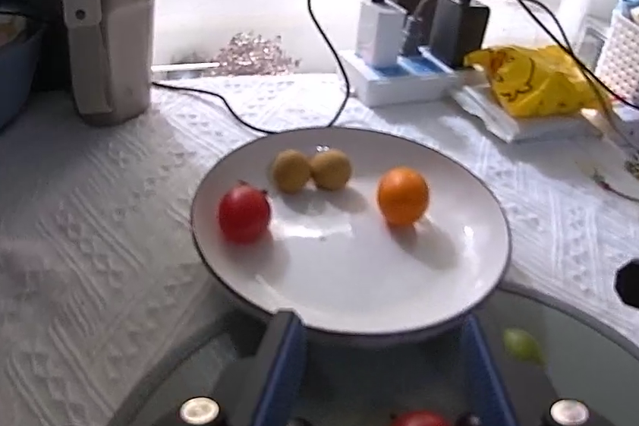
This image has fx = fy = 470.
If told to leave out the wider object, which of the red tomato at column 244, row 214 or the white plate at column 383, row 296 would you keep?
the red tomato
Listing them left to right as the camera sees them, which should I name first, the steel tumbler at column 110, row 19 or the red tomato at column 244, row 214?
the steel tumbler
Pushing the orange at column 404, row 195 over toward the red tomato at column 244, row 214: right or left, camera view?
left
To centre the steel tumbler at column 110, row 19, which direction would be counterproductive to pan, right or left?
right
Would placing the red tomato at column 244, row 214 require more free space than placing the white plate at column 383, row 296?
no
Which would leave less of the scene visible when the robot holds it up to its camera, the orange at column 404, row 195 or the steel tumbler at column 110, row 19?
the steel tumbler
